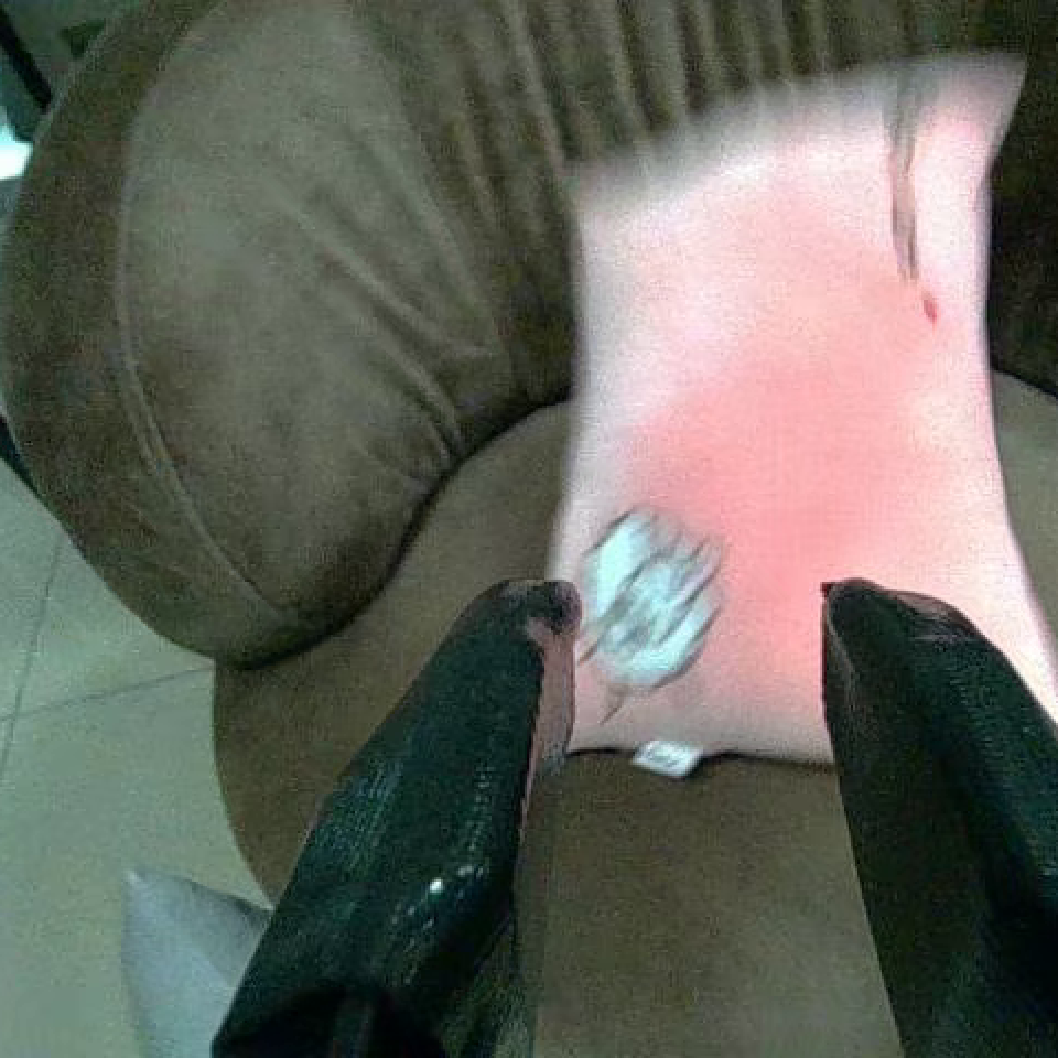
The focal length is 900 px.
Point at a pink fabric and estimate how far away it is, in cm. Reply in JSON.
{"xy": [783, 397], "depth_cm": 47.5}
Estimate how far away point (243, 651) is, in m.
0.544
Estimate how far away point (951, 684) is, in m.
0.071
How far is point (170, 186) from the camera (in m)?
0.465
